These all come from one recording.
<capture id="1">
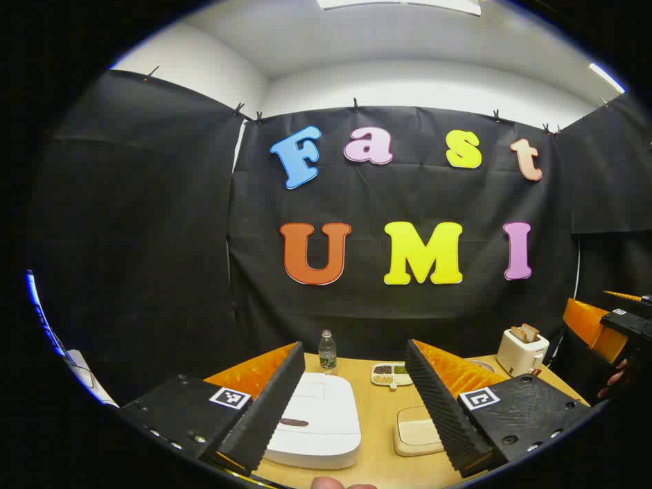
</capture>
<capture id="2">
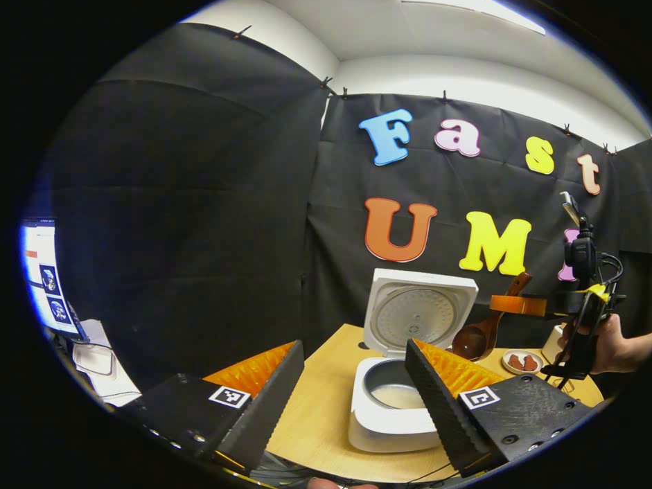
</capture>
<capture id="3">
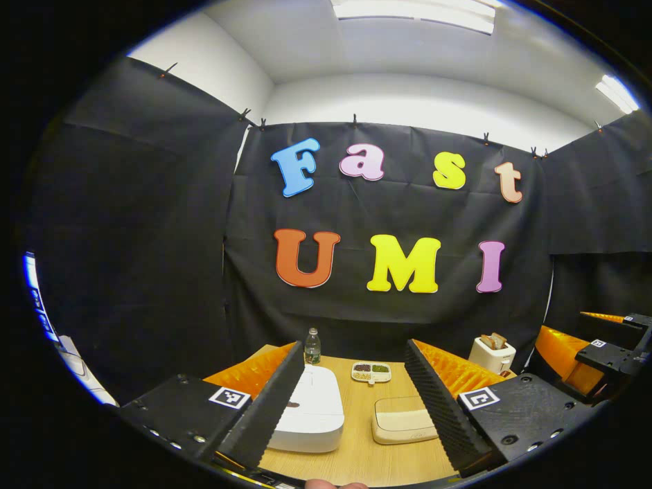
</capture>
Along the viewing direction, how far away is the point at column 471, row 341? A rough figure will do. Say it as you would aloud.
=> Eighty centimetres
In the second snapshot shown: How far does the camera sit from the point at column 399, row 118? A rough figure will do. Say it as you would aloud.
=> Ninety centimetres
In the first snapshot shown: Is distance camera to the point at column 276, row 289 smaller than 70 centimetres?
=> No
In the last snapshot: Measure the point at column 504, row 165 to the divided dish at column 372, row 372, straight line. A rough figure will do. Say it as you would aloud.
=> One hundred thirty-six centimetres
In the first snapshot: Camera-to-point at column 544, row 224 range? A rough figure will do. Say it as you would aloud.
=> Sixty-four centimetres
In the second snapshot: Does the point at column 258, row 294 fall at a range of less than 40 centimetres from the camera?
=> No
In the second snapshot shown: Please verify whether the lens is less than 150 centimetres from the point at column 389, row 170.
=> Yes
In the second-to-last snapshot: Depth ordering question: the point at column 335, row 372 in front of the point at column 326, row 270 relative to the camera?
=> Yes
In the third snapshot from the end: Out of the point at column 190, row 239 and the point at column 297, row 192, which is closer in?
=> The point at column 190, row 239
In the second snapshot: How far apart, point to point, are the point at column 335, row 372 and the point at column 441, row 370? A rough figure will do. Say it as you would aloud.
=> Fifty-seven centimetres
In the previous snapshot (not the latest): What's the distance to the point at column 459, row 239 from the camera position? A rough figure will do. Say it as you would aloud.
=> Eighty-four centimetres
